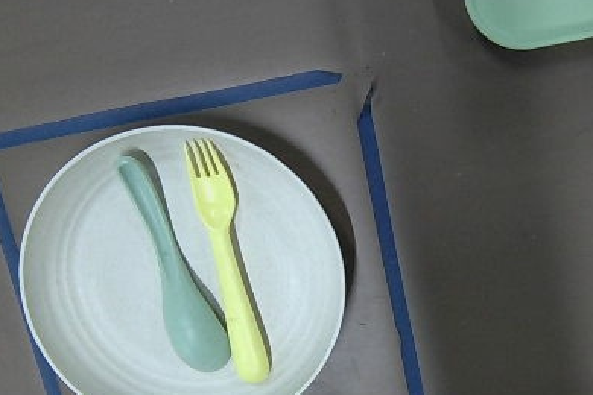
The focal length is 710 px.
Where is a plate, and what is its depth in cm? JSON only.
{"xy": [88, 263], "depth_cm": 46.1}
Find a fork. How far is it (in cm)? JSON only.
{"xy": [213, 192], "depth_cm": 44.1}
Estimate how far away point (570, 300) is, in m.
0.469
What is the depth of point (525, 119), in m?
0.443
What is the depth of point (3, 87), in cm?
44.0
